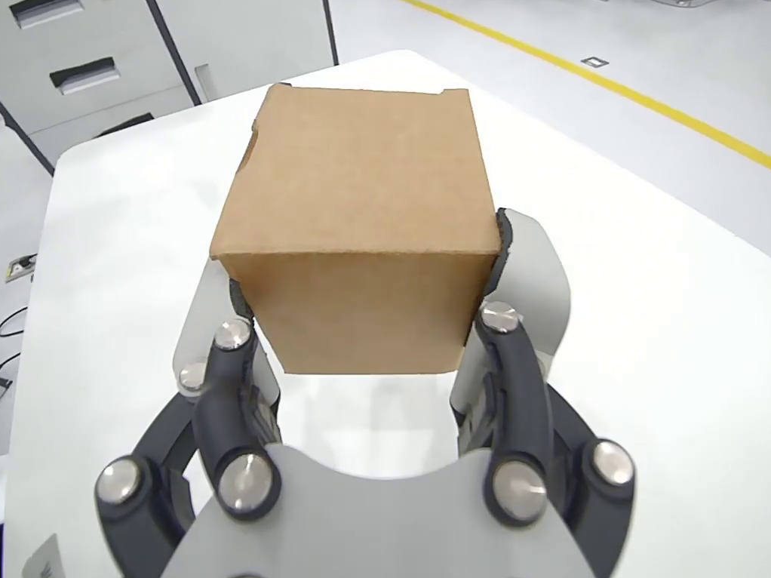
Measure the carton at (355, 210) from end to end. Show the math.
Actual size: about 11.1 cm
Edges: (351, 374), (359, 90)
Apparent size = sqrt((359 - 351)^2 + (374 - 90)^2) = 284 px
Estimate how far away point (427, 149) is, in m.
0.119
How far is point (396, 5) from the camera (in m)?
2.897
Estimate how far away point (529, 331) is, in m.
0.086
